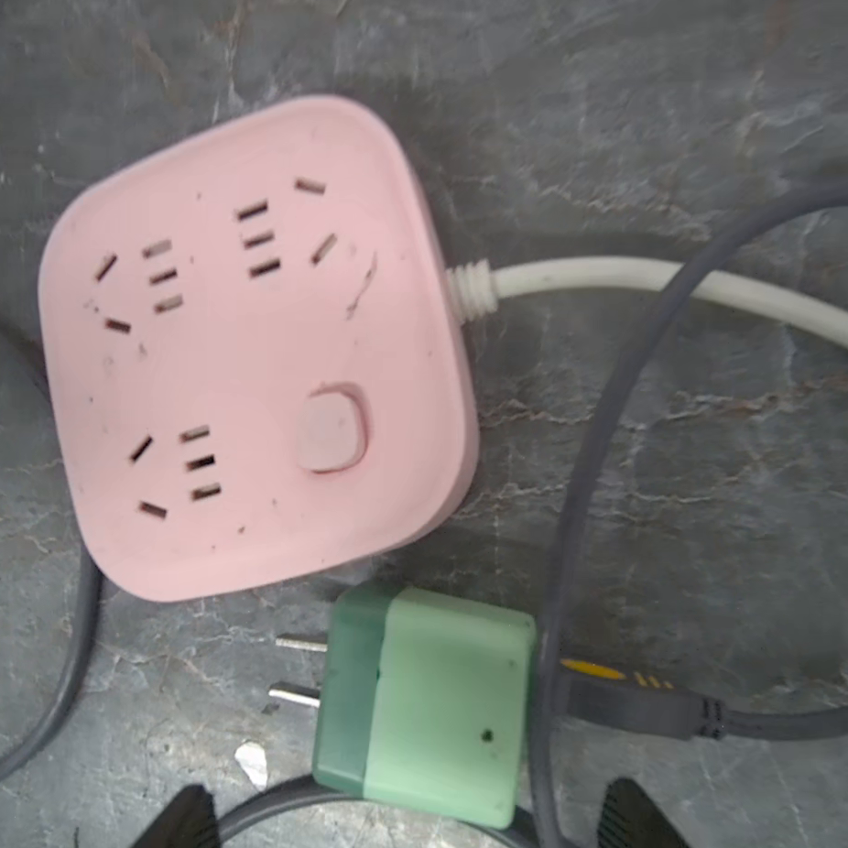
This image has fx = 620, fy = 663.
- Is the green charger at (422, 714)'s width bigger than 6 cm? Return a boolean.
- false
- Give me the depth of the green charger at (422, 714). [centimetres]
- Close to 12.9 cm.
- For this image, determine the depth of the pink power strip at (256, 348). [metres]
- Its depth is about 0.135 m.
